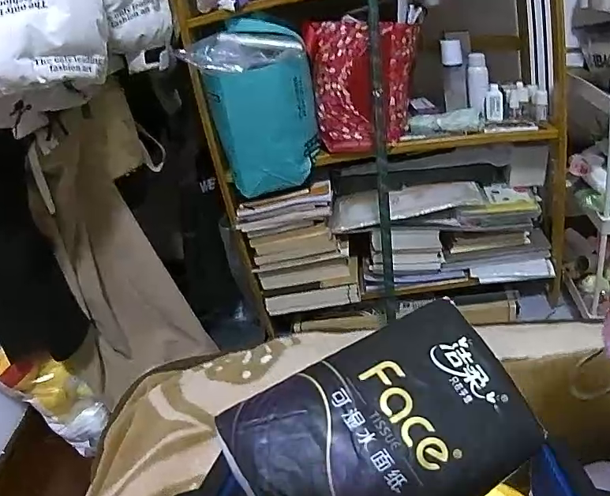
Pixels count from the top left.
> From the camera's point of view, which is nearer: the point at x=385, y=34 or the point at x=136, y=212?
the point at x=385, y=34
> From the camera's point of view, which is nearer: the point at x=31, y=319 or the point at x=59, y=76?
the point at x=59, y=76
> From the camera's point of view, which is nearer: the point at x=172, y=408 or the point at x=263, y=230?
the point at x=172, y=408
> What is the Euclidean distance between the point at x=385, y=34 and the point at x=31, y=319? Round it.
approx. 32 inches
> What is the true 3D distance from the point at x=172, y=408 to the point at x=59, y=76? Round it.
approx. 17 inches
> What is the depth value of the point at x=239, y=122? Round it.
approx. 33 inches
